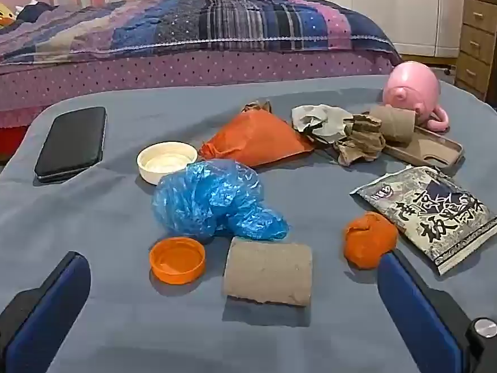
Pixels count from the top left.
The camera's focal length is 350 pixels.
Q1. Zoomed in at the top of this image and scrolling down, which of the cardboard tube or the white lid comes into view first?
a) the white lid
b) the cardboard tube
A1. a)

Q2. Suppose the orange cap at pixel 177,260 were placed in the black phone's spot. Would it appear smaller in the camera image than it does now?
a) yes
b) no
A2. a)

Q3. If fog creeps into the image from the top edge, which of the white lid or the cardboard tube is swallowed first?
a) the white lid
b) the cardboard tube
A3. a)

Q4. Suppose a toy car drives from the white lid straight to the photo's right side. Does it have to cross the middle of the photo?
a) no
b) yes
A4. b)

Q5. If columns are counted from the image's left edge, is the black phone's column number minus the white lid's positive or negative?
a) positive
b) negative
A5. b)

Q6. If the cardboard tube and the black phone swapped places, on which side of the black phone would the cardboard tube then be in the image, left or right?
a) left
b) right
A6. a)

